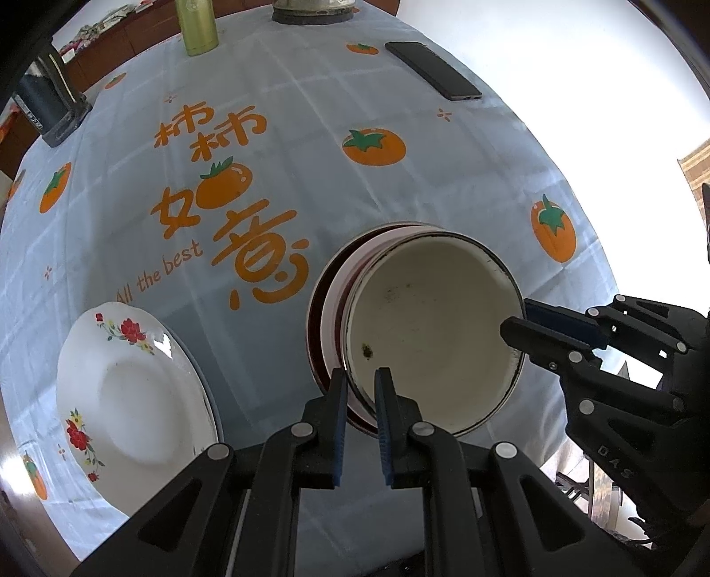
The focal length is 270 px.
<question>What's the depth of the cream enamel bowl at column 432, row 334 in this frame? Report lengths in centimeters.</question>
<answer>16.9</answer>
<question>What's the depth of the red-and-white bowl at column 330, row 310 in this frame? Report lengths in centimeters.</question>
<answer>12.9</answer>
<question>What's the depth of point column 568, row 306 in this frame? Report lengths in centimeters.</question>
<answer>23.6</answer>
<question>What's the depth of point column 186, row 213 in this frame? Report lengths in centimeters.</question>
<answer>19.8</answer>
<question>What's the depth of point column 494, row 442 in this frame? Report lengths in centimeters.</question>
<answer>20.0</answer>
